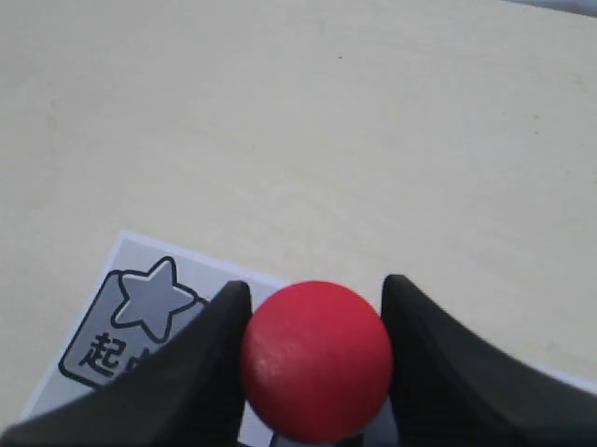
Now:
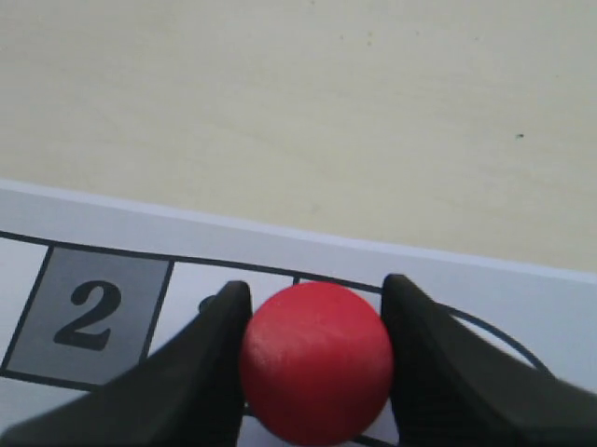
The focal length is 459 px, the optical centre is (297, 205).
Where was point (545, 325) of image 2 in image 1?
out of view
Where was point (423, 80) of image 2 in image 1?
out of view
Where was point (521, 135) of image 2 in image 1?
out of view
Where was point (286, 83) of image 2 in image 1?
[516, 214]
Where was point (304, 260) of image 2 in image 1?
hidden
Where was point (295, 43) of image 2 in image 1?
[523, 173]
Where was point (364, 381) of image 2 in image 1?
moved
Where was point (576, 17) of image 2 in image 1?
out of view
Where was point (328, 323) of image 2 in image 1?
moved
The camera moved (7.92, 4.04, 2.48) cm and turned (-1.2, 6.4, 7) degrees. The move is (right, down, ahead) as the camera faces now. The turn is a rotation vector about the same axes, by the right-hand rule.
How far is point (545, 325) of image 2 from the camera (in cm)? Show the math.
Match in image 1: out of view, so can't triangulate
Estimated depth ≈ 15.1 cm
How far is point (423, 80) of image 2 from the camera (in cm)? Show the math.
Match in image 1: out of view, so can't triangulate
Estimated depth ≈ 19.1 cm
